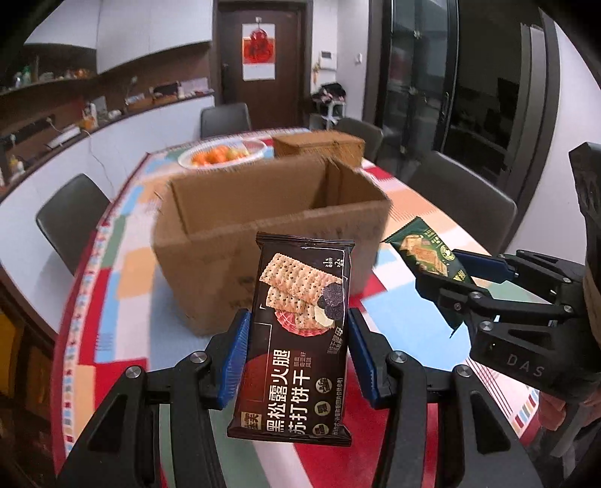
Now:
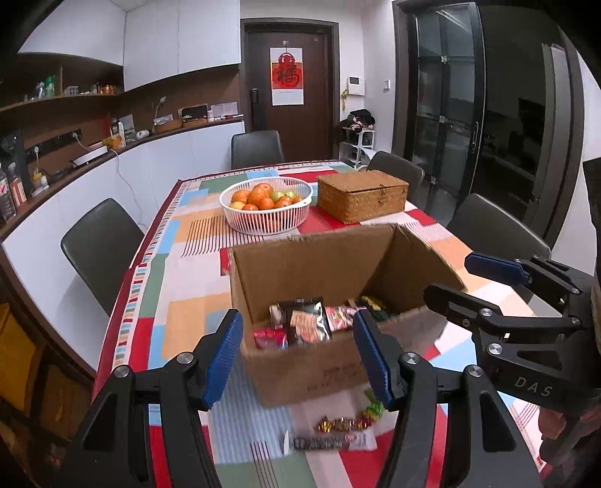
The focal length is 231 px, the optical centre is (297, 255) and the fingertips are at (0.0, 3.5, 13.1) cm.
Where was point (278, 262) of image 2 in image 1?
[213, 192]
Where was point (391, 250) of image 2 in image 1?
[327, 182]
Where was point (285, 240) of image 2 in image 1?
[217, 171]
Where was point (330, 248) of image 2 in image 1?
[263, 179]
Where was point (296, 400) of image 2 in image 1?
[221, 323]
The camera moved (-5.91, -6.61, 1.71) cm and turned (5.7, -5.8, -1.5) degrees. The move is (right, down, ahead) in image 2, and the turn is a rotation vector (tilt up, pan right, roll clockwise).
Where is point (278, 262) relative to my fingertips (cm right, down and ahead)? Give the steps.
Same point in image 1: (213, 192)
Lens distortion: too large to triangulate
Depth by eye ≈ 29.0 cm
Right of the camera = (x - centre x) × depth / focal length = (278 - 297) × 29.0 / 231 = -2.4 cm
Down from the camera = (y - centre y) × depth / focal length = (262 - 255) × 29.0 / 231 = 0.9 cm
From the fingertips = (right, down, depth) - fingertips = (-2.4, 0.9, 29.0) - (0.0, 3.5, 13.1) = (-2.4, -2.6, 15.9) cm
Between the fingers? no
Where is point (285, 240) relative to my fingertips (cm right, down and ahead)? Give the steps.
Same point in image 1: (217, 171)
Lens distortion: too large to triangulate
Depth by eye ≈ 27.5 cm
Right of the camera = (x - centre x) × depth / focal length = (285 - 297) × 27.5 / 231 = -1.4 cm
Down from the camera = (y - centre y) × depth / focal length = (240 - 255) × 27.5 / 231 = -1.8 cm
From the fingertips = (right, down, depth) - fingertips = (-1.4, -1.8, 27.5) - (0.0, 3.5, 13.1) = (-1.4, -5.3, 14.4) cm
Between the fingers? no
